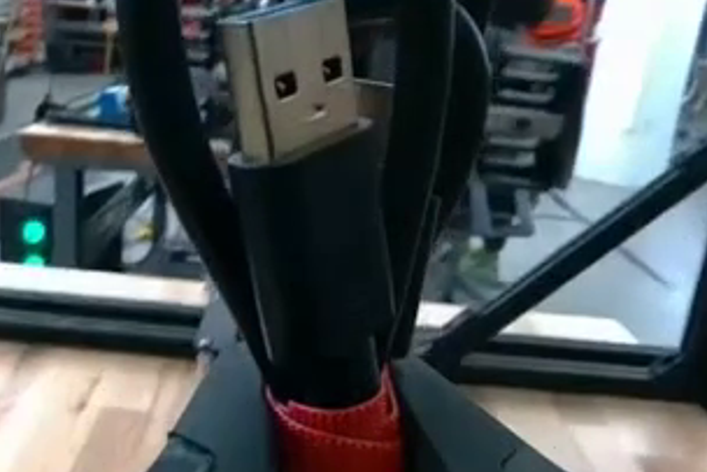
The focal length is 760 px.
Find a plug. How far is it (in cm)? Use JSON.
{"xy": [287, 47], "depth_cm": 8.1}
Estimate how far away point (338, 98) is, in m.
0.085
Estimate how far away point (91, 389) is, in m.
0.567
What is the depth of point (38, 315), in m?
0.657
